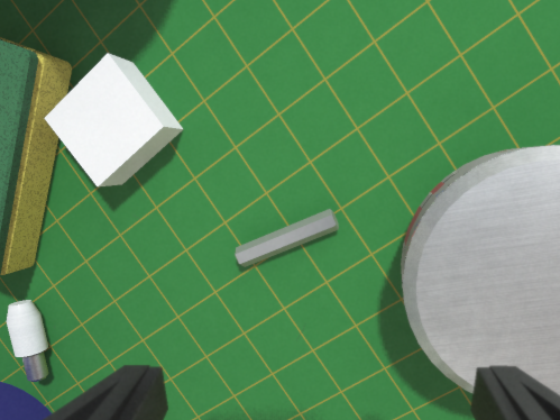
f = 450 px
[request] Give the along-axis distance from the fingertip plane to the driver bit at (286, 238). In inches, please. No need to be exact. Use a full sentence.
[reply] The along-axis distance from the fingertips to the driver bit at (286, 238) works out to 4 inches.
[request] Teleop check: in the wrist view, should I jog up or down to line up with the sponge at (0, 148), and how far? In inches, please. No need to be exact. Use a full sentence.
[reply] Viewed through the wrist-mounted camera, the sponge at (0, 148) is displaced vertically from the gripper's boresight by 1 inch up.
[request] What is the fingertip distance to the block at (113, 121)? In inches, please. No need to be exact. Use a full sentence.
[reply] Measured at the fingertips, my distance to the block at (113, 121) is 5 inches.
[request] How far to the left or right of where the gripper is pointing is the can at (542, 271)? In inches, please. No need to be exact. Use a full sentence.
[reply] To be in line with the can at (542, 271), the fingertips should slide 3 inches to the right.
[request] Does the sponge at (0, 148) sit on the left-hand side of the gripper in this picture?
[reply] yes
